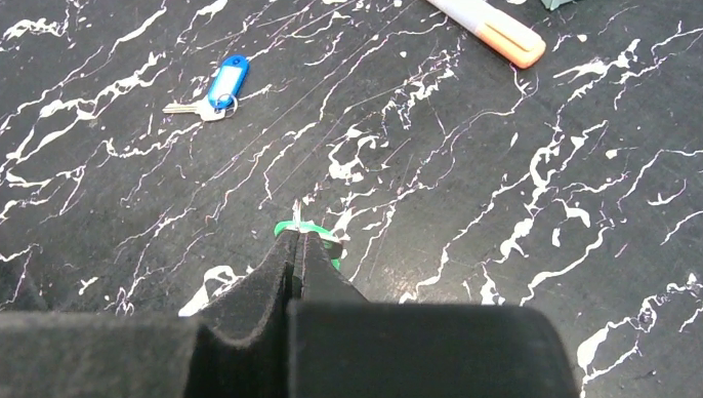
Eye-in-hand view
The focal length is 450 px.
Figure out the depth difference between the surface at <596, 90> and the closer surface at <678, 325>
A) 8 cm
B) 5 cm
Answer:
B
What's the depth to the surface at <35, 373>? Round it.
Answer:
3 cm
Is the separation between the surface at <583, 140> and the camera under 16 cm?
A) No
B) Yes
Answer:
A
Could you work out the distance between the surface at <35, 373> and the surface at <678, 325>?
A) 31 cm
B) 14 cm
Answer:
A
Depth to the surface at <402, 60>, please.
A) 59 cm
B) 33 cm
C) 106 cm
Answer:
B
Find the depth of the surface at <620, 273>.
A) 48 cm
B) 15 cm
C) 27 cm
D) 87 cm
Answer:
C
